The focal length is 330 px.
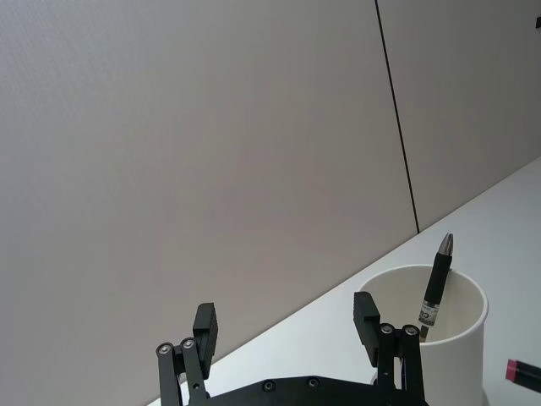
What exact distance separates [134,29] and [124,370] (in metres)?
0.346

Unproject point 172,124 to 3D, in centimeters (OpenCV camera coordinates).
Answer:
(-10.2, -7.5, 34.2)

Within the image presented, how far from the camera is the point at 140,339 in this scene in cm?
35.3

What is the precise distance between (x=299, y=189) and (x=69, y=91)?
265 millimetres

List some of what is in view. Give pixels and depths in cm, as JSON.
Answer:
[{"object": "dark pen", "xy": [435, 287], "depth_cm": 24.5}]

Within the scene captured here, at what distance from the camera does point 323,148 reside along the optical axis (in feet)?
1.419

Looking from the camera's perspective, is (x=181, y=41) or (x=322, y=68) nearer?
(x=181, y=41)

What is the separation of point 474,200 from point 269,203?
403mm

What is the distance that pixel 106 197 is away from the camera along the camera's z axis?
0.322 m

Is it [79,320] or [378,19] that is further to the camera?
[378,19]

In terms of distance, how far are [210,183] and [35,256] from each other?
176mm

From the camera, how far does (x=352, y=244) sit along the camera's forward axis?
477mm

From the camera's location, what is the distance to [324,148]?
1.422 feet

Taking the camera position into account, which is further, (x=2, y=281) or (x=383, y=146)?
(x=383, y=146)

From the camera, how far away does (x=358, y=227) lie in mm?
479

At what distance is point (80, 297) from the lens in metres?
0.321

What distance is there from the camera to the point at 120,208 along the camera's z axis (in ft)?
1.078

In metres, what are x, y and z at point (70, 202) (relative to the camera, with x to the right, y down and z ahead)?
(-0.187, 0.004, 0.307)
